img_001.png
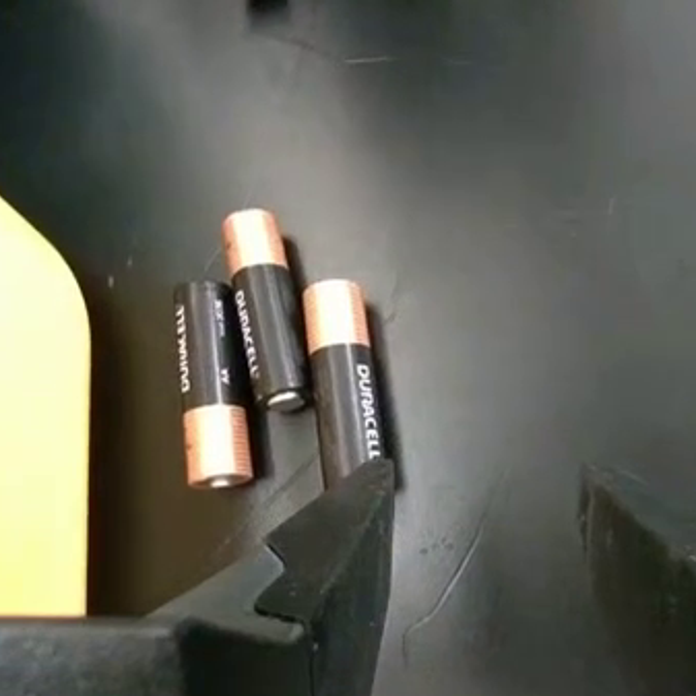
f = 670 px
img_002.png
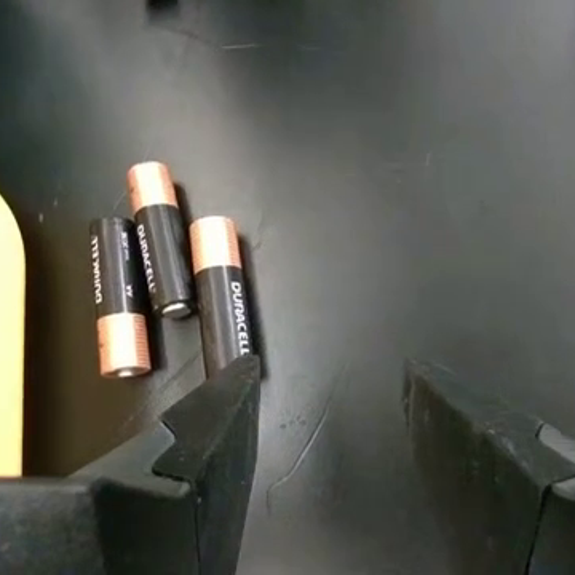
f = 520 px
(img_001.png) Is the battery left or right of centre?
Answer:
left
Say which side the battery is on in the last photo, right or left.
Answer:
left
